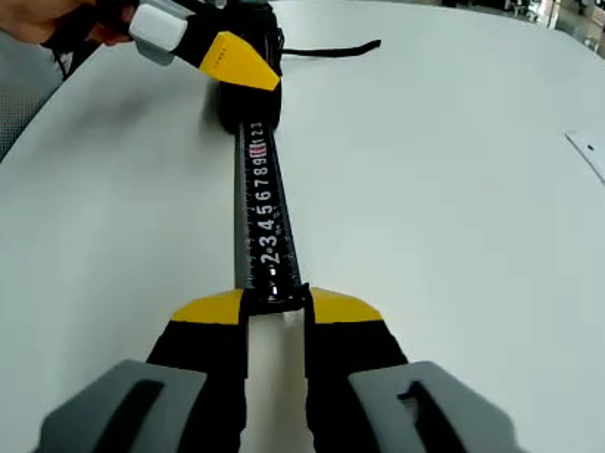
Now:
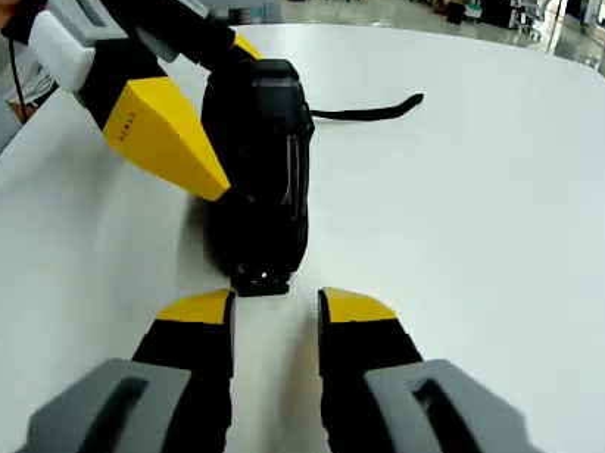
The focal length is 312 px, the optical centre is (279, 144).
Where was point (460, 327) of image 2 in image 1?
[395, 171]
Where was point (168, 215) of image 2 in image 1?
[189, 114]
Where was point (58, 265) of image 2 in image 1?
[107, 151]
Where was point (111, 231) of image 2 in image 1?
[148, 127]
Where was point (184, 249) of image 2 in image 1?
[201, 129]
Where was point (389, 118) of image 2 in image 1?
[351, 57]
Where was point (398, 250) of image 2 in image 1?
[348, 126]
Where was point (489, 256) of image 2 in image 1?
[422, 134]
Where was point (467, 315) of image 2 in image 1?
[401, 164]
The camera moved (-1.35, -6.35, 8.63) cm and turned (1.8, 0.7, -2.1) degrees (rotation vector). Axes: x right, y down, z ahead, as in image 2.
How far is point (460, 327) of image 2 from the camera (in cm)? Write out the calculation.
Same point in image 1: (395, 171)
Lens distortion: too large to triangulate
Depth by eye ≈ 11.6 cm
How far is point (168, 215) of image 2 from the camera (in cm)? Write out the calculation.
Same point in image 1: (189, 114)
Lens distortion: too large to triangulate
Depth by eye ≈ 17.5 cm
